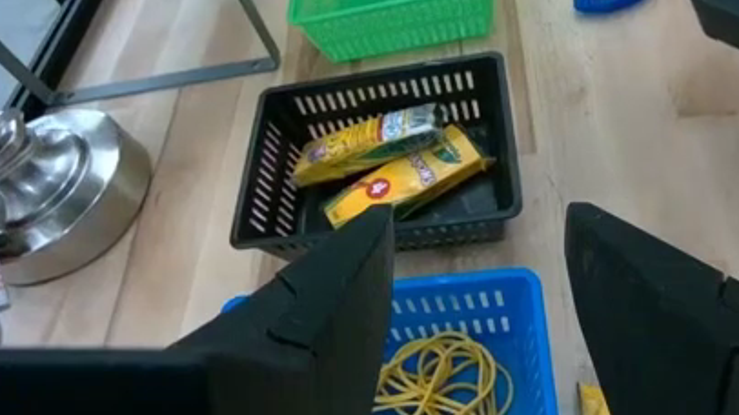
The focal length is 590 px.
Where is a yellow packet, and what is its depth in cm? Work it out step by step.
Position in the image: (417, 177)
Edge pixels: (331, 224), (472, 144)
Apparent span = sqrt((472 - 331)^2 + (224 - 144)^2) = 162 px
True span: about 9.5 cm
Distance = focal length * true span / apparent span = 590 * 9.5 / 162 = 34.6 cm
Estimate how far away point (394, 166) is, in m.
0.340
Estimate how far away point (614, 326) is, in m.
0.085
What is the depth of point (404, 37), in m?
0.432
